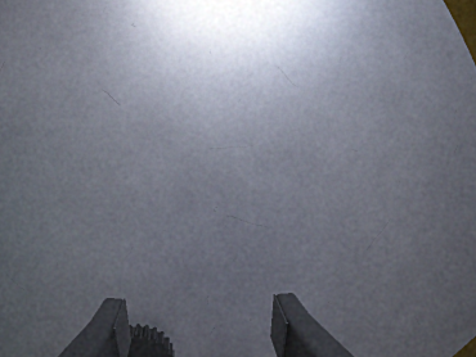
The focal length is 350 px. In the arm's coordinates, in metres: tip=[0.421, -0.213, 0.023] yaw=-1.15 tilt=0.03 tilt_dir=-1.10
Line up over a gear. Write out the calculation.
Gear: pixel (148, 356)
Going straight down, the gripper lands at: (193, 239)
Offset right in the image ≈ -0.037 m
Offset up in the image ≈ -0.087 m
Image right, in the arm's axes = (cos(yaw), sin(yaw)) = (cos(-1.15), sin(-1.15)) = (0.408, -0.913)
Image up, in the arm's axes = (-sin(yaw), cos(yaw)) = (0.913, 0.408)
Move = offset right × image right + offset up × image up = -0.037 × (0.408, -0.913) + (-0.087) × (0.913, 0.408) = (-0.095, -0.002) m
Goal = tip + move = (0.421, -0.213) + (-0.095, -0.002) = (0.326, -0.215) m
Length of the move = √((-0.095)² + (-0.002)²) = 0.095 m
Lined up to begin with (within 0.02 m)? 0.095 ≥ 0.02, so no
